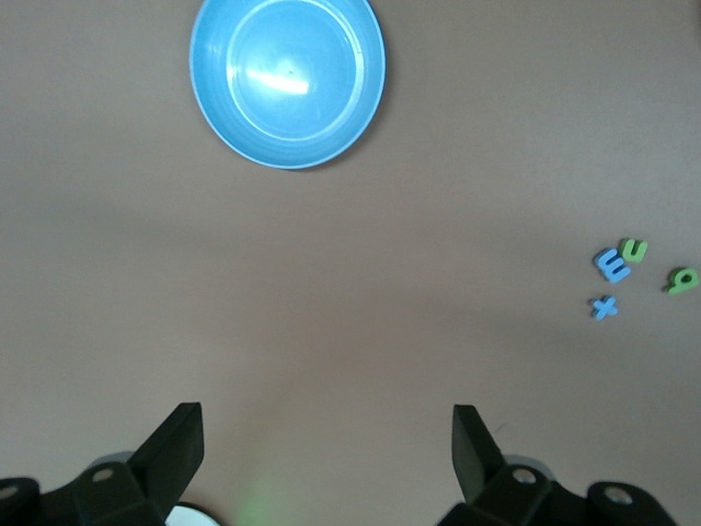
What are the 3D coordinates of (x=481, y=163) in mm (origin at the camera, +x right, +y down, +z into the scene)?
(138, -113, 460)

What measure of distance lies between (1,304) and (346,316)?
0.451 metres

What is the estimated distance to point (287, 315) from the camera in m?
0.523

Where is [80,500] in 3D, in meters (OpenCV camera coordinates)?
(-0.062, 0.053, 0.095)

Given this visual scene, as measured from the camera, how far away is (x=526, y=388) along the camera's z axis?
527 millimetres

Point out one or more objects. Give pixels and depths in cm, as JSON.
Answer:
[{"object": "blue plate", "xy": [286, 80], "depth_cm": 44.7}]

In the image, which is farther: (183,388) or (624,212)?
(183,388)

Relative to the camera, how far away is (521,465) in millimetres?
109

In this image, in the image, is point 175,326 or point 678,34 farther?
point 175,326

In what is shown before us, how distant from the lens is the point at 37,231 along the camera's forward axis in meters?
0.518

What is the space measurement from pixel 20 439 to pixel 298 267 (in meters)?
0.492

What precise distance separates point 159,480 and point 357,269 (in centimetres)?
39.1

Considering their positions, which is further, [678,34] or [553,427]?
[553,427]

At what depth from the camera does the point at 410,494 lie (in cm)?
58.2

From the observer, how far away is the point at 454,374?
1.734ft

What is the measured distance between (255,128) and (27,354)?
1.440ft

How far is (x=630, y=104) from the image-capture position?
43.4 centimetres

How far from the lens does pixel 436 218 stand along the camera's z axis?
0.479m
